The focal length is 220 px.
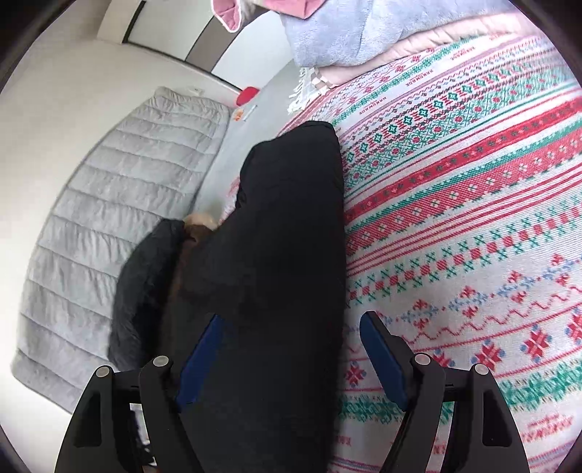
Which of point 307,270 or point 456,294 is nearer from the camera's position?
point 456,294

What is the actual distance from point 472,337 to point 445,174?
4.46 inches

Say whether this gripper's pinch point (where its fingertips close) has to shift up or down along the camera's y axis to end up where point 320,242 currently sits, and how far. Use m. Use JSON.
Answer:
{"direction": "up", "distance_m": 0.044}

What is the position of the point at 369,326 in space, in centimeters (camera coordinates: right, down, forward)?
(3.7, 3.5, 9.8)

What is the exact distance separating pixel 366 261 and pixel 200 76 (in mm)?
1932

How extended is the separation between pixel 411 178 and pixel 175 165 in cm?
101.3

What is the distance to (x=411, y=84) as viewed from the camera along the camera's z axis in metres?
0.175

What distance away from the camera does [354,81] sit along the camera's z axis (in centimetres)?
27.7

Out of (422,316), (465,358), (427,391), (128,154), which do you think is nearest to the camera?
(427,391)

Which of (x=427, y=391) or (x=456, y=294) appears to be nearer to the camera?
(x=427, y=391)

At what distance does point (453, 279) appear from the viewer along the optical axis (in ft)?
0.354

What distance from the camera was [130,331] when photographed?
36.7cm

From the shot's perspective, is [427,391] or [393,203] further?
[393,203]

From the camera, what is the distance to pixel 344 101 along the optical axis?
279 millimetres

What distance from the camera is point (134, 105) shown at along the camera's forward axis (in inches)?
34.48

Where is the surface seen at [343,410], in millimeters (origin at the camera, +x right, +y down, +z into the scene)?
(37, 114, 130)

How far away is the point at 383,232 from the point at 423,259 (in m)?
0.041

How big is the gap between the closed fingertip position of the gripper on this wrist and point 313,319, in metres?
0.027

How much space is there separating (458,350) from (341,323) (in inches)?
3.35

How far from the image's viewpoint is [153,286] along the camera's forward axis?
0.404 meters

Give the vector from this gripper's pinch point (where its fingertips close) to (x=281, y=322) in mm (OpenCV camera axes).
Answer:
(-8, 13, 25)

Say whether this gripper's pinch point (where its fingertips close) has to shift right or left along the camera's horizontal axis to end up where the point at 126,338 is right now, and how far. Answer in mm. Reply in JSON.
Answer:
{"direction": "left", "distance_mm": 351}

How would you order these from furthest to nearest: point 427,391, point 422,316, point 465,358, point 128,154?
point 128,154
point 422,316
point 465,358
point 427,391

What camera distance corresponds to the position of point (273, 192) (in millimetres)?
200

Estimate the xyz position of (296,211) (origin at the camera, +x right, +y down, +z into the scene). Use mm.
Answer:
(4, -34, 185)

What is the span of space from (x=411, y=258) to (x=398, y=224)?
3.0cm

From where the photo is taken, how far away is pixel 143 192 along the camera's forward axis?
0.757 metres
